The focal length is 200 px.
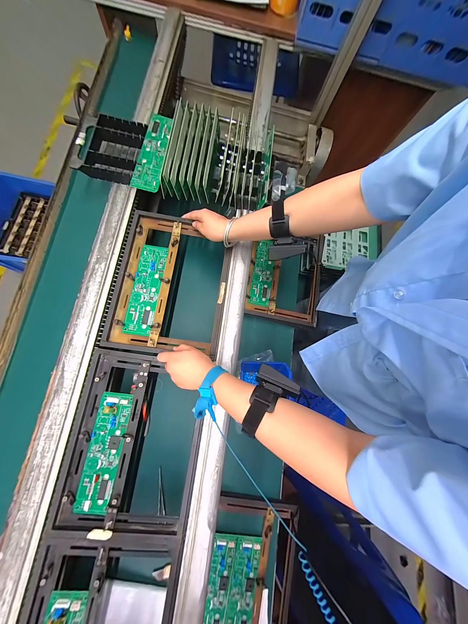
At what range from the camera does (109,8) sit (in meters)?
0.585

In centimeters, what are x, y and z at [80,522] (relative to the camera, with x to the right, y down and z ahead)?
(-25.8, 35.5, 34.4)

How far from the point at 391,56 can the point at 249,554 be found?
1.392m

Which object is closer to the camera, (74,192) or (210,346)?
(210,346)

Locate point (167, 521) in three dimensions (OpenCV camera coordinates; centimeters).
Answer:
(-11.7, 37.2, 36.3)

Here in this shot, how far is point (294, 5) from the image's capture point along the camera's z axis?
24.70 inches

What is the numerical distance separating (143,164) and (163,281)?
9.96 inches

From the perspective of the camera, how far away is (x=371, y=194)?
0.886 ft

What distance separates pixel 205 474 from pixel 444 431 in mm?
365

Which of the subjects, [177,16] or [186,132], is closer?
[186,132]

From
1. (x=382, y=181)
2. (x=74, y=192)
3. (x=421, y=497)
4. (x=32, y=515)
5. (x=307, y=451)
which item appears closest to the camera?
(x=421, y=497)

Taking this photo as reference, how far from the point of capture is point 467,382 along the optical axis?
15.6 cm

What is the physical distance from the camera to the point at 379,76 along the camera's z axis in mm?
673

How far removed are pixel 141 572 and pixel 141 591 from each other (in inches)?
1.02

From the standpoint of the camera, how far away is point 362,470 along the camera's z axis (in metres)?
0.193

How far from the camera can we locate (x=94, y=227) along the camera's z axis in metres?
0.568

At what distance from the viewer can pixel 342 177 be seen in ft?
1.003

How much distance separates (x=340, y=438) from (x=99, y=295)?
18.21 inches

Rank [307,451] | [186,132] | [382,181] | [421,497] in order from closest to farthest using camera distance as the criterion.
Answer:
[421,497] → [307,451] → [382,181] → [186,132]

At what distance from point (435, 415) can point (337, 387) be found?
224mm

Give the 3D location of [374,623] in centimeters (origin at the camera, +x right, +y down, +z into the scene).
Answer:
(22.8, 50.7, 33.2)

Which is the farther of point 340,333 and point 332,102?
point 332,102

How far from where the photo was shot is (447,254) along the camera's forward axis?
0.195 meters
